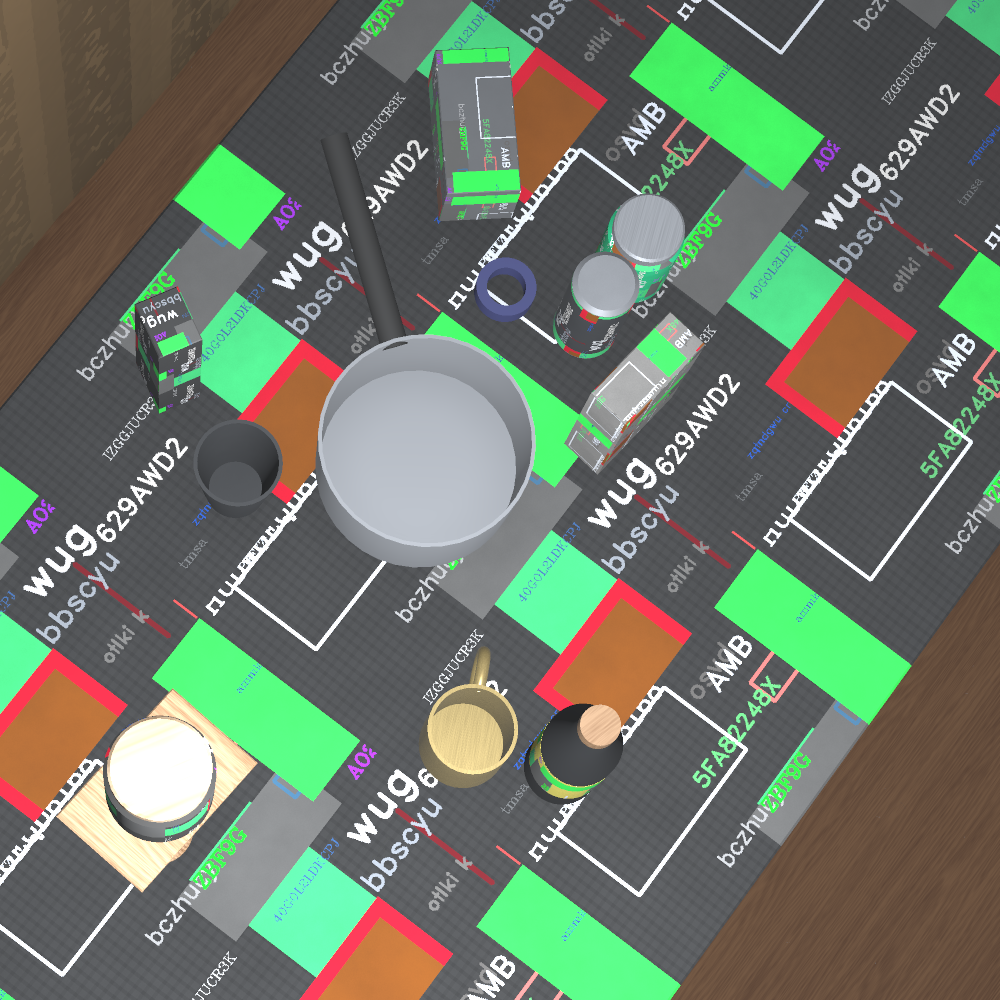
- Distance from point 891,348 to the pot at 415,422? Reply in plain English.
- Looks like 1.3 ft.
- How far away does the box at 634,392 sit from the point where this was shot? Reply in plain English.
- It's roughly 8.0 ft from the lens.
- For this image, is the pot at 415,422 less than 4 ft away from the camera?
- No
- Depth reading at point 90,114? Reply in plain English.
- Approximately 11.0 ft.
- Point 882,856 or the can at 595,304: which one is farther away from the camera? Reply in plain English.
- Probably point 882,856.
- distance from camera to point 511,408? Reply in plain English.
- Estimated at 8.3 ft.
- how far away is point 421,512 from the camera in this shot
Reply in plain English.
- Approximately 8.4 ft.
